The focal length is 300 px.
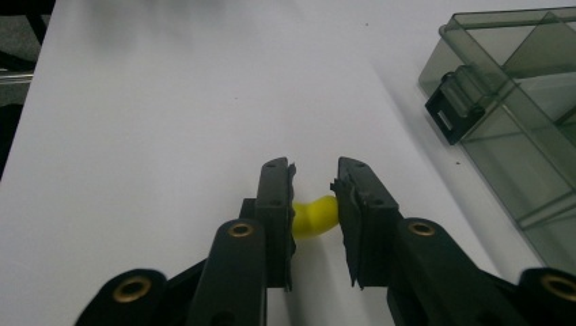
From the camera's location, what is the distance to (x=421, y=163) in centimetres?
14.7

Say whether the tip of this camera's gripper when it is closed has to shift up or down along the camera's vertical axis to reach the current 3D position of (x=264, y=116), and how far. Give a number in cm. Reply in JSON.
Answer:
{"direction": "up", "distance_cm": 3.1}

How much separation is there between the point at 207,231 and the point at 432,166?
4.37 inches

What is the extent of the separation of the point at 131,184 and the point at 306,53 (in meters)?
0.127

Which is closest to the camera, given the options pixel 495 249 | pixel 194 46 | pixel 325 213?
pixel 325 213

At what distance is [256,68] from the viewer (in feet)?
0.576

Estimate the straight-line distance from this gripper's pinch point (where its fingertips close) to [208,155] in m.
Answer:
0.054

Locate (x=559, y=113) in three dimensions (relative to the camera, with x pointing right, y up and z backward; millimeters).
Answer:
(143, 26, -154)

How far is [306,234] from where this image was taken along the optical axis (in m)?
0.090

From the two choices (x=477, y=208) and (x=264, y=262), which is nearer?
(x=264, y=262)

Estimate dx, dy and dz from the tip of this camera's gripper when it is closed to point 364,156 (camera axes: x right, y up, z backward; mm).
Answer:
(29, 10, -33)

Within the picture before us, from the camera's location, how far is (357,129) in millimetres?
156

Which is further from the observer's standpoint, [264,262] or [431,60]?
[431,60]

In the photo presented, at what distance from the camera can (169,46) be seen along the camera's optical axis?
18.0 centimetres

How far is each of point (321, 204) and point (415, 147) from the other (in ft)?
0.278

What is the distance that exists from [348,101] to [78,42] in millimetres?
164

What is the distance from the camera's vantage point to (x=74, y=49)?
17.2 cm

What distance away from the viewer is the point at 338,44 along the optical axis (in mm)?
196

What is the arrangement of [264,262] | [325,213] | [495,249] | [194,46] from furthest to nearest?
[194,46] → [495,249] → [325,213] → [264,262]

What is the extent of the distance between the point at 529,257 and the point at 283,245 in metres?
0.117

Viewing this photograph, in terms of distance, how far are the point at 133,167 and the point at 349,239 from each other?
0.332 ft

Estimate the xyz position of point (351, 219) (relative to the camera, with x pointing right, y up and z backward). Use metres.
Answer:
(0.017, -0.015, -0.081)

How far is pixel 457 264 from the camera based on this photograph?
5.6 centimetres

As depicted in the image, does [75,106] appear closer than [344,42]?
Yes

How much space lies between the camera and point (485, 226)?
13.0cm

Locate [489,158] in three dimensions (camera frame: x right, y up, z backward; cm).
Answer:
(9.4, 0.2, -13.6)

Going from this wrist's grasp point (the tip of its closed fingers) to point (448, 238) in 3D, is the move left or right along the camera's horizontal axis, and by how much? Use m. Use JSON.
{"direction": "right", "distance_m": 0.026}
